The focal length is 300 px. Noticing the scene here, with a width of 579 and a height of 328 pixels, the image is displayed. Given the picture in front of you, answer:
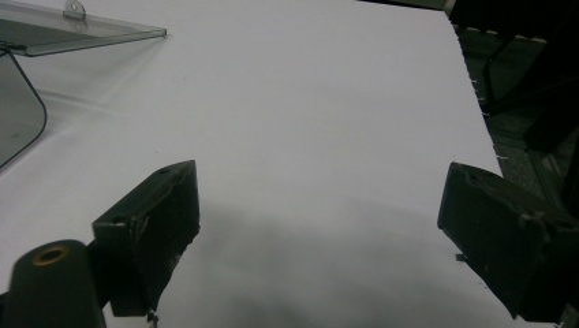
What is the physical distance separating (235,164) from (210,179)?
0.63 inches

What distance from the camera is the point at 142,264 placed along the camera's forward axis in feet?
0.212

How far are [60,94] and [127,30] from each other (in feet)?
0.317

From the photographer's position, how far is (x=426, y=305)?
4.65 inches

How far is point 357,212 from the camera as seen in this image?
0.146 metres

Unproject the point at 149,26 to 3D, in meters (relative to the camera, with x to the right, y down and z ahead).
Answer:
(-0.124, -0.122, 0.263)

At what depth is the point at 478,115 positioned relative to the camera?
0.673 ft

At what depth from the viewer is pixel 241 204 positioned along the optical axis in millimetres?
145

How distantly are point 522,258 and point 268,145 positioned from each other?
0.423 feet

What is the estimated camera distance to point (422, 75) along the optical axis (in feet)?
0.772

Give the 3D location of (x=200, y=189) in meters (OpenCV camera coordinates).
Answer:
(-0.045, 0.013, 0.149)

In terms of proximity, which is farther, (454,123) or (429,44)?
(429,44)

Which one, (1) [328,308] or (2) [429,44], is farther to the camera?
(2) [429,44]

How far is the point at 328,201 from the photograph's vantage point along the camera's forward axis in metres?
0.149

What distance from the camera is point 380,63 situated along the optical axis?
24.5cm

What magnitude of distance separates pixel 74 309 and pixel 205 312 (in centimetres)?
7.3

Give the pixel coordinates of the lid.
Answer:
(67, 32)

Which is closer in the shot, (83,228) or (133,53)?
(83,228)
